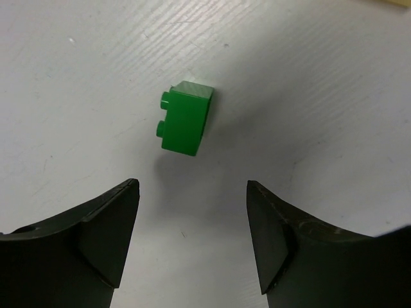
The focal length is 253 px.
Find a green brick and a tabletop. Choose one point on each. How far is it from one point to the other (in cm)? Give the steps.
Green brick: pixel (187, 118), depth ≈ 12.5 cm
Tabletop: pixel (321, 96), depth ≈ 14.2 cm
Gap across the image ≈ 7.6 cm
Depth gap = 14.2 - 12.5 = 1.7 cm
Distance = √(gap across the image² + depth gap²) = √(7.6² + 1.7²) = 7.8 cm
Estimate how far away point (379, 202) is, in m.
0.164
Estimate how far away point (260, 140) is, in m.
0.157
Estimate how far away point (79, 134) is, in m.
0.171
